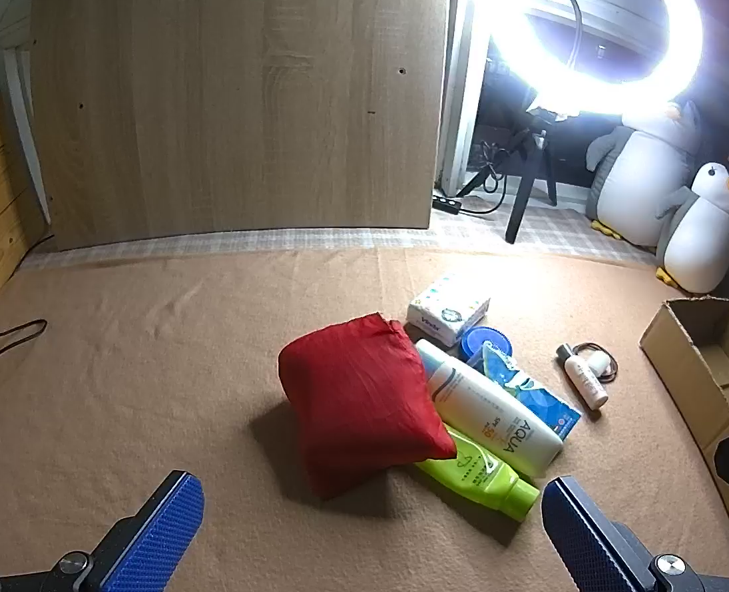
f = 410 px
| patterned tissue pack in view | Yes. |
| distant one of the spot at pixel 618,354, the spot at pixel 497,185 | spot at pixel 497,185 |
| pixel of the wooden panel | 239,86 |
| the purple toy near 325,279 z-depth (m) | Purple toy not visible. |
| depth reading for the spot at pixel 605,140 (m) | 0.604 |
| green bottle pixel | 482,479 |
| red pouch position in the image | 360,400 |
